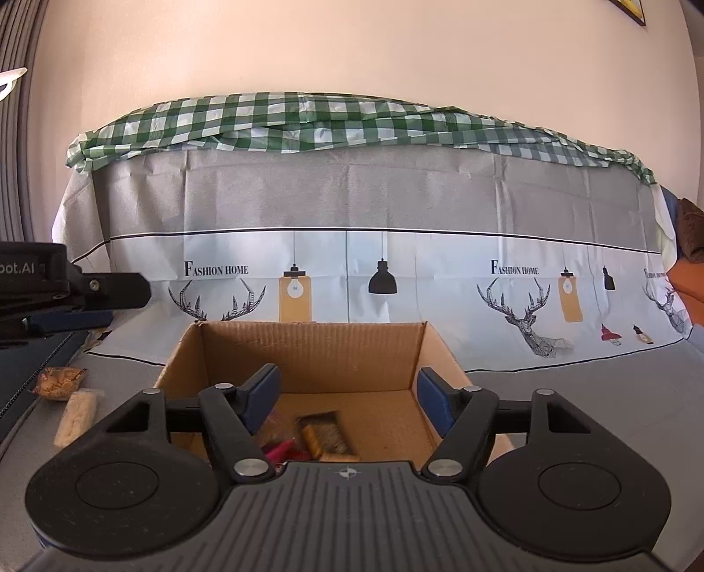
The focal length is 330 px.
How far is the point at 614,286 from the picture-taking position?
2.184ft

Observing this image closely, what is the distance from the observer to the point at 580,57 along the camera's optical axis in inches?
25.91

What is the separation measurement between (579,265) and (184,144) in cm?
92.3

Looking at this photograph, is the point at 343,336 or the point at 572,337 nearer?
the point at 343,336

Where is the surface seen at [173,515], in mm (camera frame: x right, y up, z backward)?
(-29, -37, -40)

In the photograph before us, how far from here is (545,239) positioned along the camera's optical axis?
0.656m

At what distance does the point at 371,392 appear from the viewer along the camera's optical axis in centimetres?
41.6

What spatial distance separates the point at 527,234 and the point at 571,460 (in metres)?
0.717

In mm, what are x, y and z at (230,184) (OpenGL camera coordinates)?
(-224, 209, -573)

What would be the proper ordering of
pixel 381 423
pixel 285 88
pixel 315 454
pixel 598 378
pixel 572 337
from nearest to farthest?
pixel 315 454 → pixel 381 423 → pixel 598 378 → pixel 572 337 → pixel 285 88

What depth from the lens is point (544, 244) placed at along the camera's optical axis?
25.81 inches

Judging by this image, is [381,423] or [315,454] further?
[381,423]

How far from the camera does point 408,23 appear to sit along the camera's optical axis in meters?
0.619

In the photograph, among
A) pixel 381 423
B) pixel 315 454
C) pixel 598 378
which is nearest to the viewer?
pixel 315 454

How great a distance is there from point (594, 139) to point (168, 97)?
4.011 feet

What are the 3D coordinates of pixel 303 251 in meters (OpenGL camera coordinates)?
(-0.083, 0.081, -0.608)

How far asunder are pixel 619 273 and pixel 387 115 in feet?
2.428

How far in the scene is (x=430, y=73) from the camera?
0.660 m

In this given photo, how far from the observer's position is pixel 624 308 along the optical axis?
64.8 centimetres

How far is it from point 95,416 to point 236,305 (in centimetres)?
34.3

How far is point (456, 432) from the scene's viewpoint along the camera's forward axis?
0.070 meters

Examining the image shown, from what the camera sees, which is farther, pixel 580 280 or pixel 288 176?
pixel 580 280

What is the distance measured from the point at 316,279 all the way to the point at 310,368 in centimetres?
25.3
